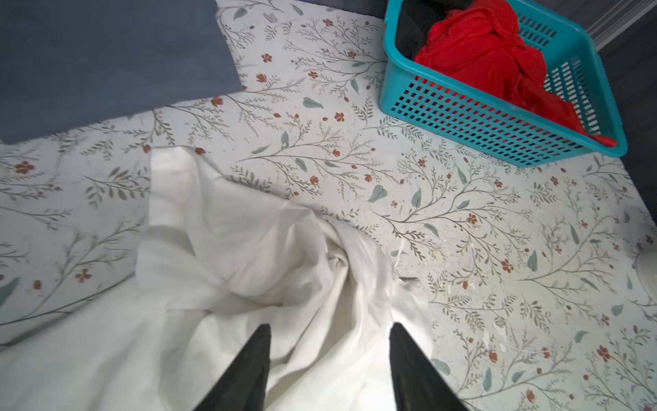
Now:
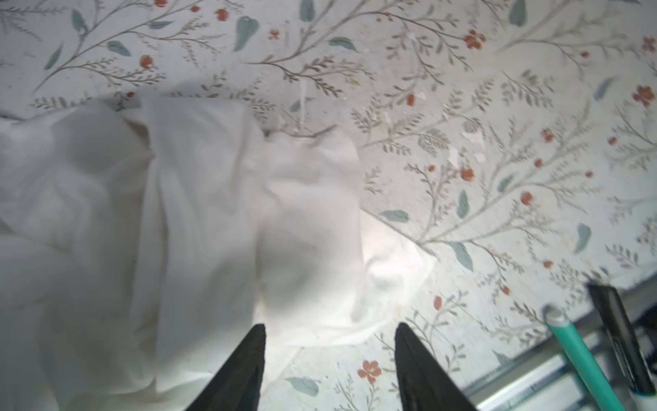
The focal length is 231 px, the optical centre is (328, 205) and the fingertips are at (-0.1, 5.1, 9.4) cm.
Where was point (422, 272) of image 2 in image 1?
out of view
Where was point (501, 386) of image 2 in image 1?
out of view
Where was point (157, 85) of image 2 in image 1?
[315, 197]
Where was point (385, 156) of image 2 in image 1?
[442, 316]
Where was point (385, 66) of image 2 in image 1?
[454, 255]
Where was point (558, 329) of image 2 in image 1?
out of view
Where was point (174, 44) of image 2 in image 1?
[334, 179]
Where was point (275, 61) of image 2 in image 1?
[390, 219]
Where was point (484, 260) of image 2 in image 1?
out of view
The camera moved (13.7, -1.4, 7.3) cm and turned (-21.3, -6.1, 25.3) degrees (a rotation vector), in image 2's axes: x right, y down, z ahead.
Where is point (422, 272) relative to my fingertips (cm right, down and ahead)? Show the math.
Same point in image 1: out of view, so can't triangulate
Depth by eye ≈ 19.8 cm
Right of the camera ≈ 8.0 cm
Down from the camera ≈ 5.3 cm
Offset = (right, down, depth) - fingertips = (8.0, 5.3, 19.8) - (-0.1, 5.1, 9.4) = (8.1, 0.2, 10.4) cm
Between the fingers? no
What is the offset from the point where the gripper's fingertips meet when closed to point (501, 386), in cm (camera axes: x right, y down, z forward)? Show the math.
Same point in image 1: out of view, so can't triangulate
Depth by eye ≈ 19.9 cm
Right of the camera ≈ 15.0 cm
Down from the camera ≈ 14.6 cm
Offset = (right, down, depth) - fingertips = (15.0, 14.6, 19.9) - (-0.1, 5.1, 9.4) = (15.1, 9.5, 10.5) cm
Between the fingers? no
